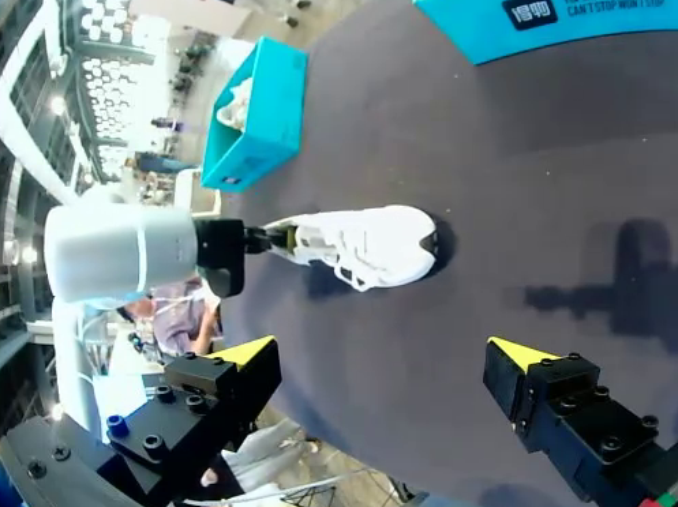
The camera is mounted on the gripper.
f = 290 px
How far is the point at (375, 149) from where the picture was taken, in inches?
17.0
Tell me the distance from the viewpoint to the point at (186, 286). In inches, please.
70.2
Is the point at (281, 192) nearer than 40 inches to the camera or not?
Yes
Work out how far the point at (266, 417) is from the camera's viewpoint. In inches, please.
106.4
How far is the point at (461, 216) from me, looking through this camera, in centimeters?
32.2
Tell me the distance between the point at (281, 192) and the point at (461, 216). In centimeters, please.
45.3
